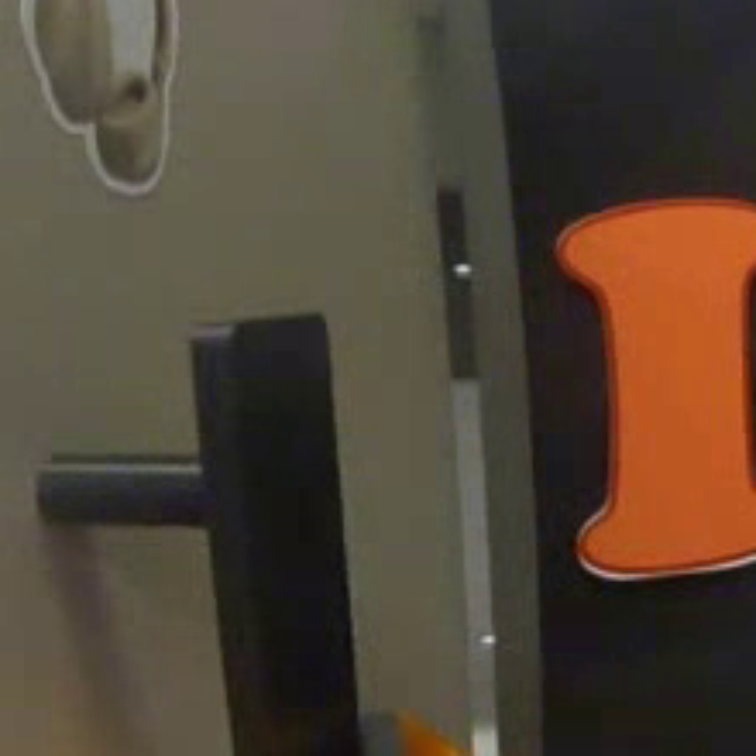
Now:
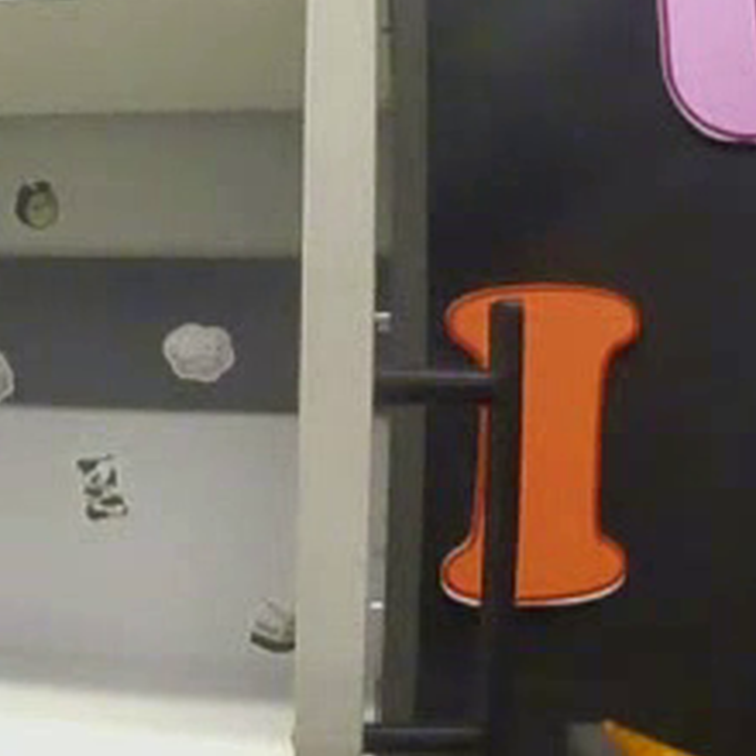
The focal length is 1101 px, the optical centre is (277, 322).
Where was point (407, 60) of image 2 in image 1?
out of view
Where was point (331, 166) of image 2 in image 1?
moved
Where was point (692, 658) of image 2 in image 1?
out of view
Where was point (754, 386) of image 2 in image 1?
out of view
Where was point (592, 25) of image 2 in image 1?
out of view
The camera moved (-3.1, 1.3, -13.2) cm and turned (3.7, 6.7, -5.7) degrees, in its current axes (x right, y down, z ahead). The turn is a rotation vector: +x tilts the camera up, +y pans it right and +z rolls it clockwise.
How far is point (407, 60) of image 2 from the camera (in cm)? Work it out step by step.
In image 1: out of view, so can't triangulate
Depth ≈ 48.9 cm
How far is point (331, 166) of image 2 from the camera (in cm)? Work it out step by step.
In image 1: it moved, so can't triangulate
Depth ≈ 23.0 cm
